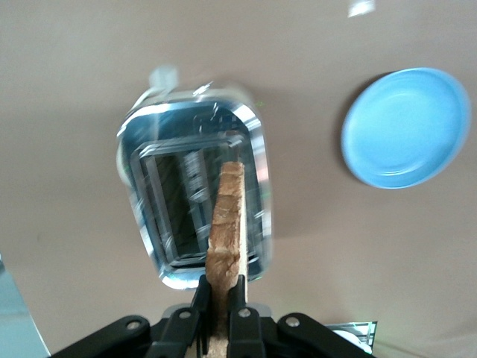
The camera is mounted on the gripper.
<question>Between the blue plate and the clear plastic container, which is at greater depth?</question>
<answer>The blue plate</answer>
